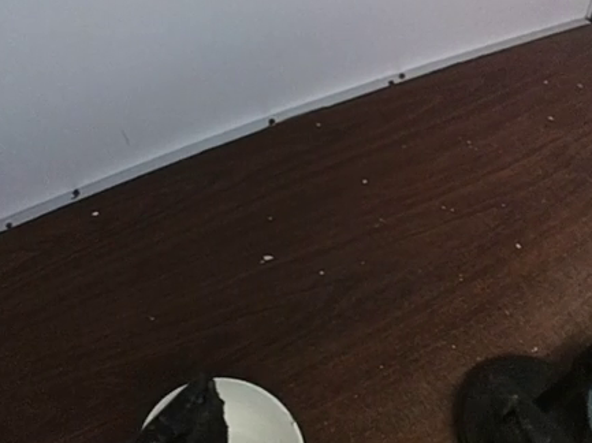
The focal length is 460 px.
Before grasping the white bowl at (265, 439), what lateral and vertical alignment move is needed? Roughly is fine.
It needs 6 cm left and 21 cm down.

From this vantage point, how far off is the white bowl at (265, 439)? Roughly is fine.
About 29 cm from the camera.

